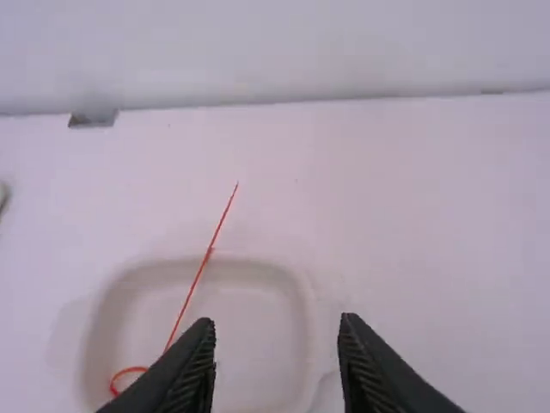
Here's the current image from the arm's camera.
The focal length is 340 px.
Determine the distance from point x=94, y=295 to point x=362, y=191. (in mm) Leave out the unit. 295
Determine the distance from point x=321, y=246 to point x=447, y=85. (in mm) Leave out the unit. 324
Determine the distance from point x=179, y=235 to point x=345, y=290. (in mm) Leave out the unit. 185
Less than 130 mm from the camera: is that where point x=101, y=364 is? No
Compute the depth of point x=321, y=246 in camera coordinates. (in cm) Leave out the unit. 36
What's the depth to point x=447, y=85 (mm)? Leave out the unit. 485
